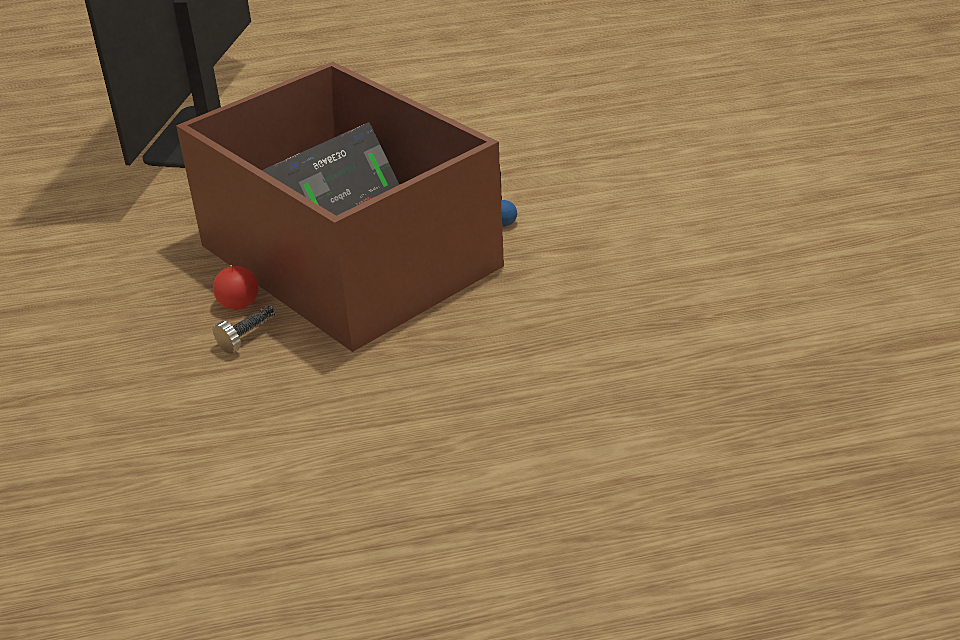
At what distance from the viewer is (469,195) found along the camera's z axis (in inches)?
71.44

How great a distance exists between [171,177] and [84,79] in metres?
0.491

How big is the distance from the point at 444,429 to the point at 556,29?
1271 millimetres

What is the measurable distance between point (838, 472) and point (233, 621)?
0.753m

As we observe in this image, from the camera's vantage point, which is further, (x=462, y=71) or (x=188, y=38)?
(x=462, y=71)

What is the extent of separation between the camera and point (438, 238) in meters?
1.808

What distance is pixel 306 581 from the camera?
4.737 ft

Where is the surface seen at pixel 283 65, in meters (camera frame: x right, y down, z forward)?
(-0.405, -0.524, 2.559)

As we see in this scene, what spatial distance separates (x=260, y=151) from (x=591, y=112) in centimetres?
66.0

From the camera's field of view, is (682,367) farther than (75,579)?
Yes

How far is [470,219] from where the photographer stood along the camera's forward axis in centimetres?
183.9

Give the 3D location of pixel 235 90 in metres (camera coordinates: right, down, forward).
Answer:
(-0.487, -0.458, 2.477)

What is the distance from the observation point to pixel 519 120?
7.617ft

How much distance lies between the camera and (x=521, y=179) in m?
2.149

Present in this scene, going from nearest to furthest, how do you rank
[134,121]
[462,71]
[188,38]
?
[134,121] < [188,38] < [462,71]

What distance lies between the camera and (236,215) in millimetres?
1875

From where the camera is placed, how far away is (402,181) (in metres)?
2.031
